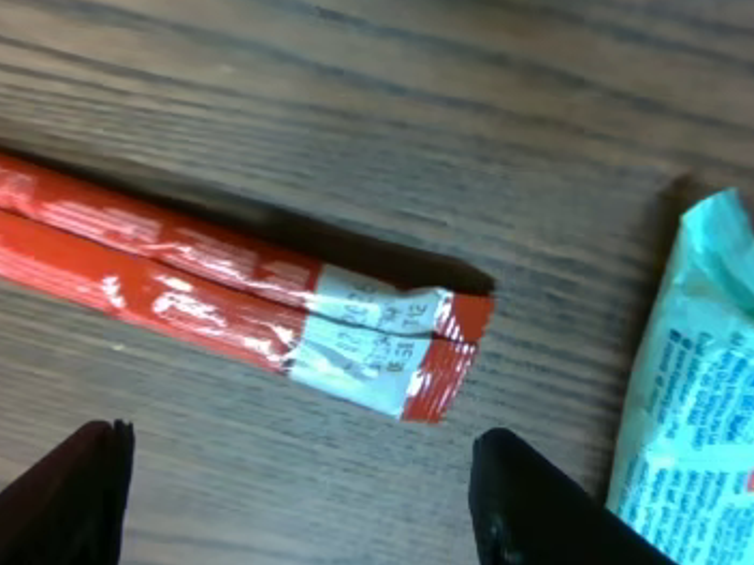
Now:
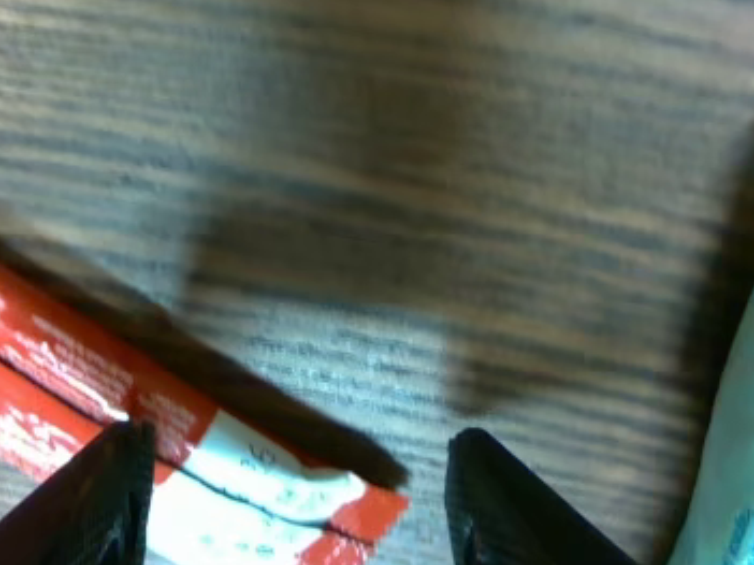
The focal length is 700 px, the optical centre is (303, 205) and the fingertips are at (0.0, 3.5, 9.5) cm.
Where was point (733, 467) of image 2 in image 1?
[629, 426]
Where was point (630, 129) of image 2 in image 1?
[572, 195]
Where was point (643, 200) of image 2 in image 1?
[583, 242]
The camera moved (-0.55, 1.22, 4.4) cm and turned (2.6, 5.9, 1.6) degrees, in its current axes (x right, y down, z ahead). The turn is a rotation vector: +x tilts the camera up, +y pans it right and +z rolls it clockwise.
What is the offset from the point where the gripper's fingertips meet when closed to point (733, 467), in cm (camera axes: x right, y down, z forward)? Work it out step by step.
Match in image 1: (629, 426)
Lens distortion: small
With the camera's turn undone = (629, 426) rotated by (-2.6, -5.9, -1.6) degrees = (555, 443)
Disparity in x = 555 − 733 = -178 px
Pixels from centre = 555 − 303 = 252 px
Depth = (focal length × move right − pixels from centre × move ahead) / disparity = (700 × (-0.55) − 252 × 4.4) / (-178) = (-385 − 1108.8) / (-178) = -1493.8 / (-178) = 8.4 cm
Right of the camera = (x − centre x) × depth / focal length = (733 − 303) × 8.4 / 700 = 5.2 cm
Down from the camera = (y − centre y) × depth / focal length = (467 − 205) × 8.4 / 700 = 3.1 cm
From the fingertips = (right, down, depth) − fingertips = (5.2, 3.1, 8.4) − (0.0, 3.5, 9.5) = (5.2, -0.4, -1.1) cm
Is that point where the fingertips would close? no
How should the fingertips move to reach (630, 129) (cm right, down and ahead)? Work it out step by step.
Match in image 1: (572, 195)
Lens distortion: small
With the camera's turn undone = (572, 195) rotated by (-2.6, -5.9, -1.6) degrees = (492, 220)
Disparity in x = 492 − 630 = -138 px
Pixels from centre = 492 − 303 = 189 px
Depth = (focal length × move right − pixels from centre × move ahead) / disparity = (700 × (-0.55) − 189 × 4.4) / (-138) = (-385 − 831.6) / (-138) = -1216.6 / (-138) = 8.8 cm
Right of the camera = (x − centre x) × depth / focal length = (630 − 303) × 8.8 / 700 = 4.1 cm
Down from the camera = (y − centre y) × depth / focal length = (129 − 205) × 8.8 / 700 = -1.0 cm
From the fingertips = (right, down, depth) − fingertips = (4.1, -1.0, 8.8) − (0.0, 3.5, 9.5) = (4.1, -4.5, -0.7) cm
Is that point where the fingertips would close? no
